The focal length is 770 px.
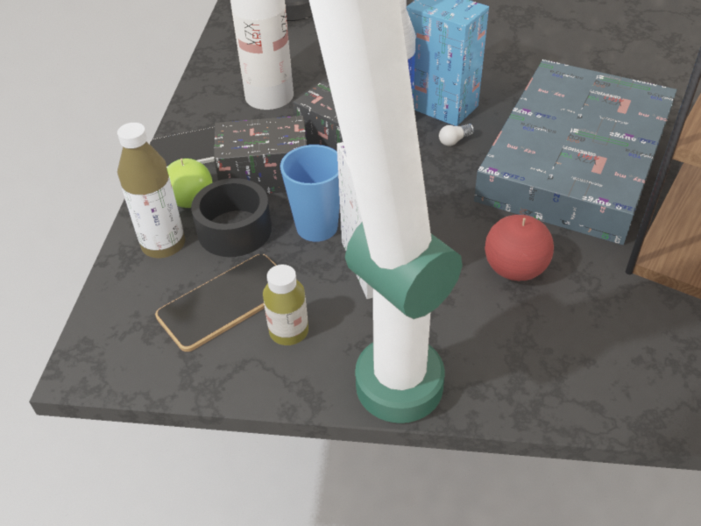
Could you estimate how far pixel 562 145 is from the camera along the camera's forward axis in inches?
40.14

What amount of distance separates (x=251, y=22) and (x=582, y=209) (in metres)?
0.522

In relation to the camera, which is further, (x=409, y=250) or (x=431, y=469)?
(x=431, y=469)

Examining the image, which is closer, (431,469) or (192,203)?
(192,203)

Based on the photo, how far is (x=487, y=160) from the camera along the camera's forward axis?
100.3cm

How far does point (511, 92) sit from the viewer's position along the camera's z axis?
120.0cm

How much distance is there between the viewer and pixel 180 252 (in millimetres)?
978

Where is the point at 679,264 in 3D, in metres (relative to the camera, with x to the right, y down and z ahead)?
(0.392, 0.002, 0.918)

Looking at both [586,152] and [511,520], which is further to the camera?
[511,520]

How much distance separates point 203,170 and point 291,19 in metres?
0.479

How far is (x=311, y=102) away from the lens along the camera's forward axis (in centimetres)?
107.4

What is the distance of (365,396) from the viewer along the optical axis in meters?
0.788

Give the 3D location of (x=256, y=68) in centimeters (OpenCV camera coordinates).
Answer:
(-13.9, -28.6, 113.6)

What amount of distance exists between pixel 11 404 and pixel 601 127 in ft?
4.385

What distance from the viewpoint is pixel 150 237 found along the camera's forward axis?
3.101ft

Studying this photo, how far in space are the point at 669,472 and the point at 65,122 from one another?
6.354 ft

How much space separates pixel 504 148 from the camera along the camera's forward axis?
1019mm

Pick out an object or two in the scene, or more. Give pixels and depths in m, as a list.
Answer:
- bottle (285,306): 0.824 m
- box (577,150): 1.012 m
- bulb (455,133): 1.092 m
